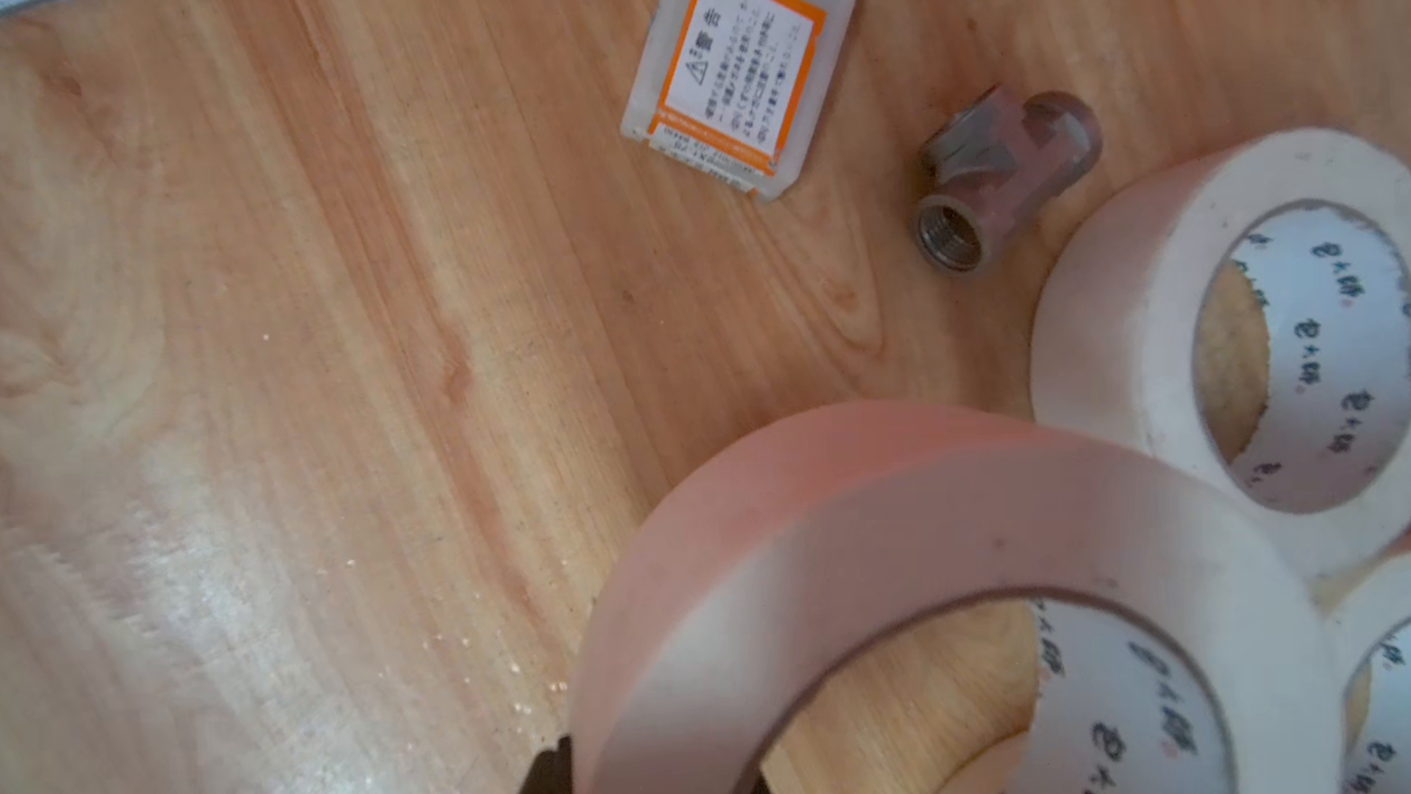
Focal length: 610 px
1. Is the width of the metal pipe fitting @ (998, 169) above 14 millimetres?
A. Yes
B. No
A. Yes
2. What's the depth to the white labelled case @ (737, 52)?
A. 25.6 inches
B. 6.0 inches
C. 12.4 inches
B. 6.0 inches
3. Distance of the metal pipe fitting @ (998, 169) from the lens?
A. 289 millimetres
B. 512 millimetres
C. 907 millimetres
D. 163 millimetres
D. 163 millimetres
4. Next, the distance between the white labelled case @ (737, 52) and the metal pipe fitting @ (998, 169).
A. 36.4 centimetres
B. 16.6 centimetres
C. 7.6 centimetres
C. 7.6 centimetres
